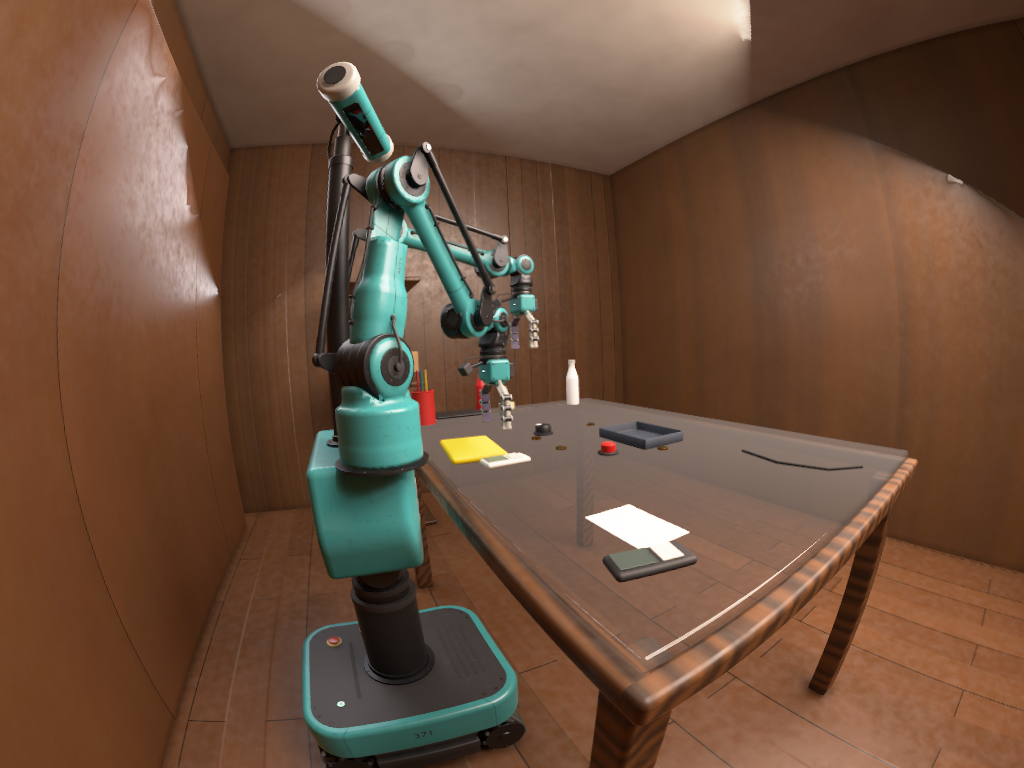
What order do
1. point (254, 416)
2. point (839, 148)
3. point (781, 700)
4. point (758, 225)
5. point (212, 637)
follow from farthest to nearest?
point (254, 416), point (758, 225), point (839, 148), point (212, 637), point (781, 700)

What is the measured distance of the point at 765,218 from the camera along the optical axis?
209.3 cm

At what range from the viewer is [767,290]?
2.17 meters

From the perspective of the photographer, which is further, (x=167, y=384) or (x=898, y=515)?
(x=898, y=515)

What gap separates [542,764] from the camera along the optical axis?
735mm

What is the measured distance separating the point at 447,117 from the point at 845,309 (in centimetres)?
273.4

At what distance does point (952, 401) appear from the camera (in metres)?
1.14

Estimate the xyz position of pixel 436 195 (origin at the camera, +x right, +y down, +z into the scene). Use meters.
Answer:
(-0.567, -1.416, 2.825)

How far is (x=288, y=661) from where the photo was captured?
1077mm

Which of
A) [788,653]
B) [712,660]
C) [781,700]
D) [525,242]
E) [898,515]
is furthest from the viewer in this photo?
[525,242]

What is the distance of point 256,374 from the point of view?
2.40 m

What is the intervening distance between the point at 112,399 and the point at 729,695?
2070 millimetres

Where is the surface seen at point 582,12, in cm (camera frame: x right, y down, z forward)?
(33.2, -174.7, 134.8)

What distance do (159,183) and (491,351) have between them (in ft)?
4.93

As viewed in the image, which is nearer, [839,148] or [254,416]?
[839,148]

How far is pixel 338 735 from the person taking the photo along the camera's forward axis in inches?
24.17

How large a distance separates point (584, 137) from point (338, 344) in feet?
9.13

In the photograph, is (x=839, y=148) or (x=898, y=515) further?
(x=839, y=148)

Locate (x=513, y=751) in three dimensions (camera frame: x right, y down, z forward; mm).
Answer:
(4, 982, 786)

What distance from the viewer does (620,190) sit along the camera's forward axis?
334.4 centimetres

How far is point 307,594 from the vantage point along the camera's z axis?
1.53m

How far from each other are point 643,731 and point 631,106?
9.836 feet

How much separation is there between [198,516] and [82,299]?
115.4 cm
